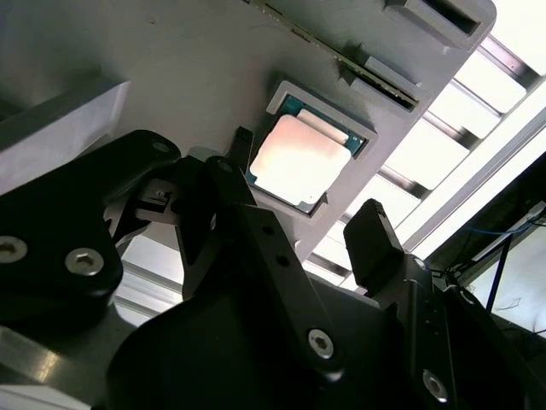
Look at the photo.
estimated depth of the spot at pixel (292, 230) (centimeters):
22.0
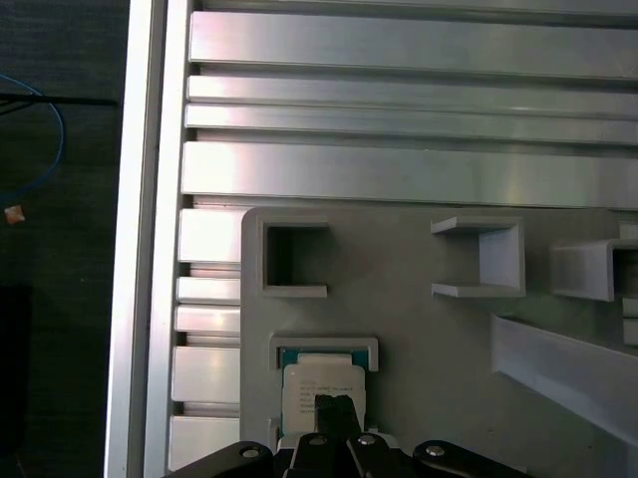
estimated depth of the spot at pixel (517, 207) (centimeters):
23.2
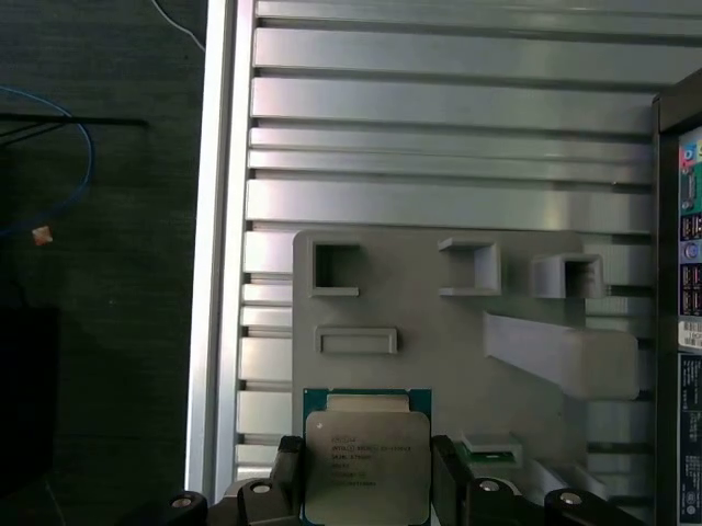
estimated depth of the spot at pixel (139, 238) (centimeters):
116.5
